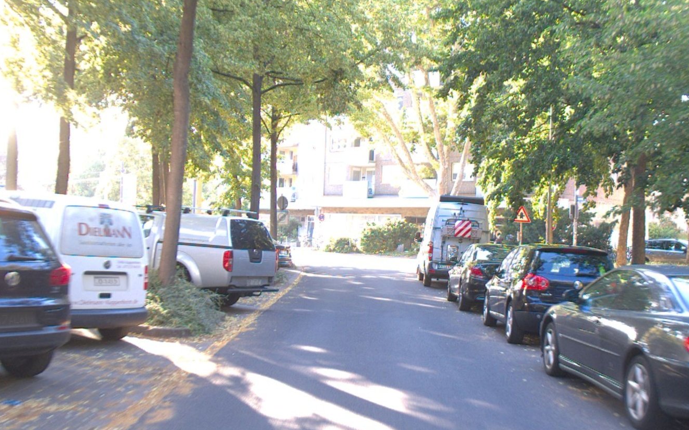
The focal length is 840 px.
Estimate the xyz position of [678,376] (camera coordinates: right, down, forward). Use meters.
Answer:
(2.57, 1.18, 6.36)

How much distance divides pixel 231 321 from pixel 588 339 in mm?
7785

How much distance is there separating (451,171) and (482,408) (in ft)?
190

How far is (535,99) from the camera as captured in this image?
63.7ft

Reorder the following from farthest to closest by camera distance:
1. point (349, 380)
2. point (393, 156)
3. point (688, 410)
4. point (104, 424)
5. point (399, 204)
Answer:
point (399, 204) → point (393, 156) → point (349, 380) → point (104, 424) → point (688, 410)

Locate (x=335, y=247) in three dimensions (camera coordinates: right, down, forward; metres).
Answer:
(-0.69, 2.29, 62.55)

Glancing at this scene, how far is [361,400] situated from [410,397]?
1.64ft

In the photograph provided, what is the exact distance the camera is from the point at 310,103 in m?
28.6

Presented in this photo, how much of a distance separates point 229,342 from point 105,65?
43.0ft

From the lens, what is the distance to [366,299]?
20045mm

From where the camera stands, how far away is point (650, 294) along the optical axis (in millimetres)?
7383

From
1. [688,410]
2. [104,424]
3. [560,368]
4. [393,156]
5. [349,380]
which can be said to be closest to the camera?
[688,410]

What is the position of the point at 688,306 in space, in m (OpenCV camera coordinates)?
(2.79, 0.71, 6.73)

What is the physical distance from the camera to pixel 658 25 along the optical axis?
1226 centimetres

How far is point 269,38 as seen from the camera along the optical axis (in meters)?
23.7

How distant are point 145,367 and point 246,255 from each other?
269 inches

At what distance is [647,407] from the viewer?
6828 mm

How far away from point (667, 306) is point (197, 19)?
8.78 metres

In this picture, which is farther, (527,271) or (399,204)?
(399,204)

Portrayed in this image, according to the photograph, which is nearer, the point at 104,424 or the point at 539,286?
the point at 104,424

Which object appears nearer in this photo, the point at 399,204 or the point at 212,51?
the point at 212,51

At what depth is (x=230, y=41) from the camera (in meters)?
22.4

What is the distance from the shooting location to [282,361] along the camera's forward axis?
1008 centimetres
